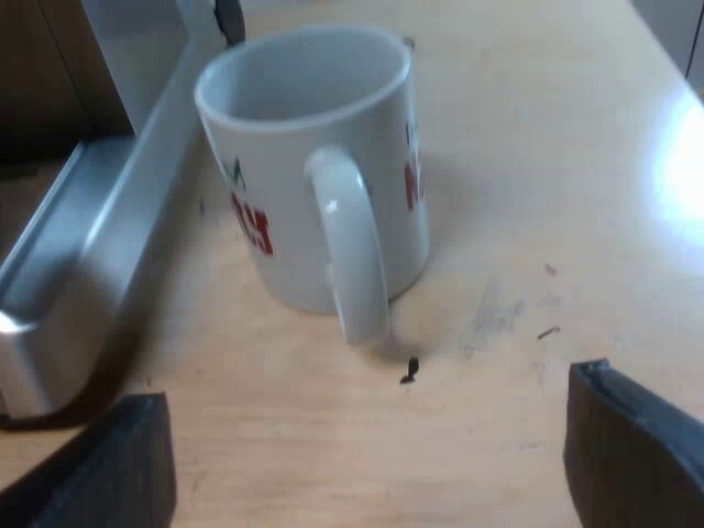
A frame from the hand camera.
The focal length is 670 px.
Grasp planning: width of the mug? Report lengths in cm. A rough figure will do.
7 centimeters.
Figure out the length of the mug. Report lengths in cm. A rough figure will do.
12 centimeters.
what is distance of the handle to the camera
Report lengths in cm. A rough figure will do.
21 centimeters.
